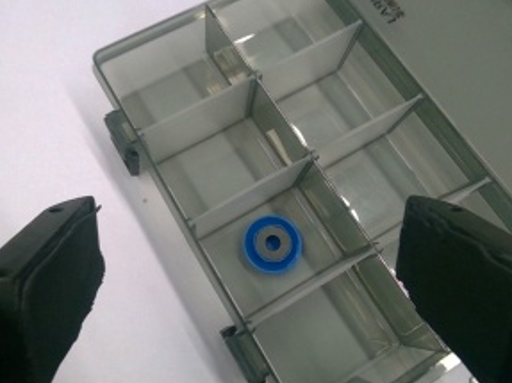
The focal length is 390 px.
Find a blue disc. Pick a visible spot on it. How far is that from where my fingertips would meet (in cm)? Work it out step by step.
Where the fingertips would meet: pixel (244, 214), depth ≈ 11.2 cm
Blue disc: pixel (273, 246), depth ≈ 19.8 cm
Forward = object depth − fingertip depth = 19.8 − 11.2 = 8.6 cm
Right of the fingertips ≈ 2.2 cm
Down from the fingertips ≈ 2.1 cm
Distance = √(forward² + right² + down²) = √(8.6² + 2.2² + 2.1²) = 9.1 cm
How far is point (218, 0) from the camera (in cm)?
20.1
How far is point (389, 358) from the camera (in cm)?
18.7
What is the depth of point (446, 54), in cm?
22.6
